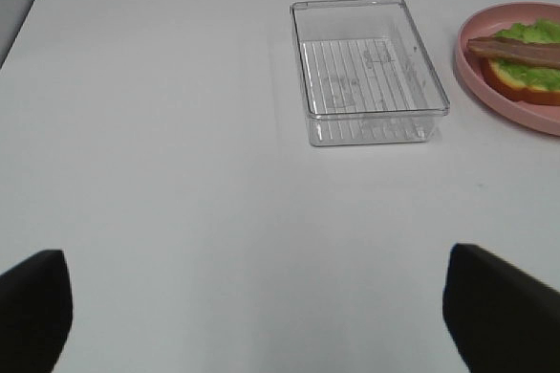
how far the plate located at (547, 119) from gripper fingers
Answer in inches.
17.4 in
